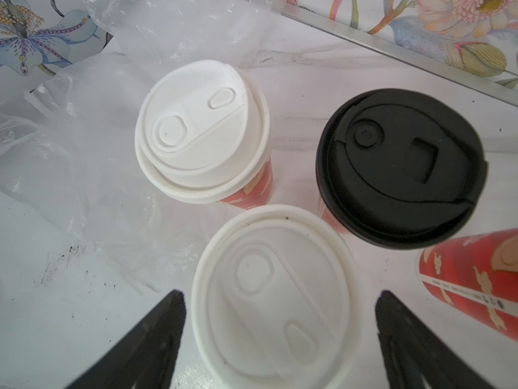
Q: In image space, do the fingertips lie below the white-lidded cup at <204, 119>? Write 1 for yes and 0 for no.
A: 1.
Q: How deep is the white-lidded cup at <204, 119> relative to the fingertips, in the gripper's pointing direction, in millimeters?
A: Still 73 millimeters.
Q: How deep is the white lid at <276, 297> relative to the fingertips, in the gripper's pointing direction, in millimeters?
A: Still 10 millimeters.
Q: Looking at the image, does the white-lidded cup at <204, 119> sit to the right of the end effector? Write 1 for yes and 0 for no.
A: 0
